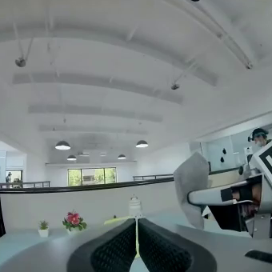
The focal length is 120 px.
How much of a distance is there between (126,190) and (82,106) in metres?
4.21

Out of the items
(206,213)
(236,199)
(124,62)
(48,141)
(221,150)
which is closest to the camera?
(236,199)

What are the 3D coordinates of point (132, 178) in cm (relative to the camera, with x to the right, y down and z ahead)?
(-18.7, 218.9, 602.6)

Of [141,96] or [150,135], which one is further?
[150,135]

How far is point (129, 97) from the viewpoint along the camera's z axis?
4158 mm

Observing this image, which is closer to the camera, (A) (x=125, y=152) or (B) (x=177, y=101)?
(B) (x=177, y=101)

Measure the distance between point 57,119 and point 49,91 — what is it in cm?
138.5

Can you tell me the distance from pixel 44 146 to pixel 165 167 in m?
5.94

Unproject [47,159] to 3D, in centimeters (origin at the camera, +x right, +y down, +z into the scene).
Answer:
(-450.4, 103.9, 523.5)

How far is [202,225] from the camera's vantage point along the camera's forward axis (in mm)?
158

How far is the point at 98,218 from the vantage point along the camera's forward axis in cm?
66.1

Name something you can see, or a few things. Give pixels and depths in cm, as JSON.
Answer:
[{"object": "cloth", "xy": [192, 183], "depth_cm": 19.8}]

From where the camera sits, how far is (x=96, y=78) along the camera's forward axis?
3.33 m

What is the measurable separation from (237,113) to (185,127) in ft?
6.56

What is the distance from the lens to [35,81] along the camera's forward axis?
2617 millimetres

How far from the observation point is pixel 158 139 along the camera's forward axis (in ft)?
19.62

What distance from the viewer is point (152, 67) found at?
3095 millimetres

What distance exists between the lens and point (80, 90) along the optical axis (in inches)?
137.15
